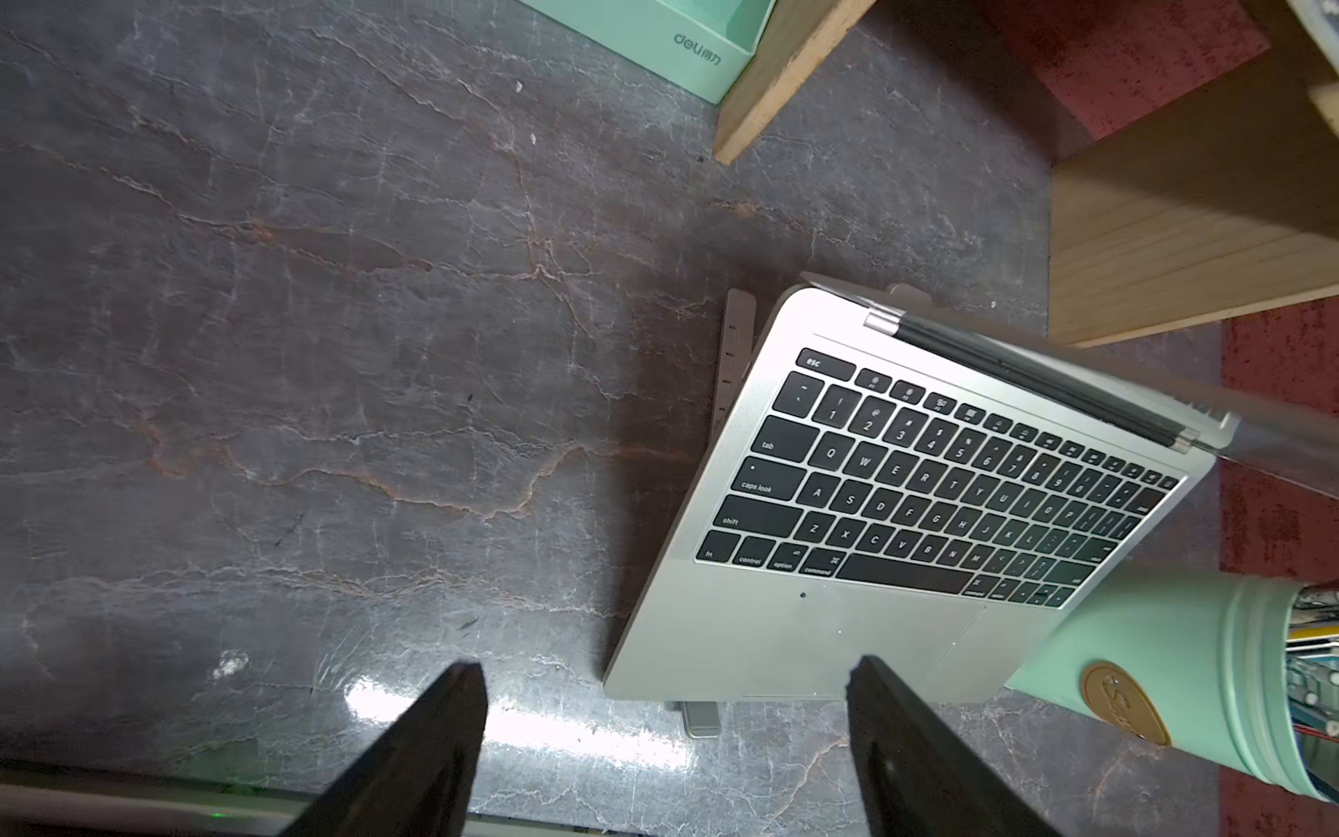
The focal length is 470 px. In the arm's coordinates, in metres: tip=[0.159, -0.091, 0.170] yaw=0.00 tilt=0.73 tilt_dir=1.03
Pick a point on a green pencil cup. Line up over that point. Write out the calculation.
Green pencil cup: pixel (1192, 632)
Going straight down, the gripper lands at: (534, 561)
Gap right in the picture ≈ 0.337 m
Gap up in the picture ≈ -0.041 m
Picture right, in the arm's axes = (cos(yaw), sin(yaw)) = (cos(0.00), sin(0.00)) = (1.000, 0.000)
Picture up, in the arm's axes = (-sin(yaw), cos(yaw)) = (0.000, 1.000)
Move = gap right · picture right + gap up · picture up = 0.337 · (1.000, 0.000) + (-0.041) · (0.000, 1.000) = (0.337, -0.041) m
Goal = tip + move = (0.159, -0.091) + (0.337, -0.041) = (0.496, -0.132) m
Length of the move = √(0.337² + (-0.041)²) = 0.339 m
Already lined up (within 0.02 m)? 0.339 ≥ 0.02, so no
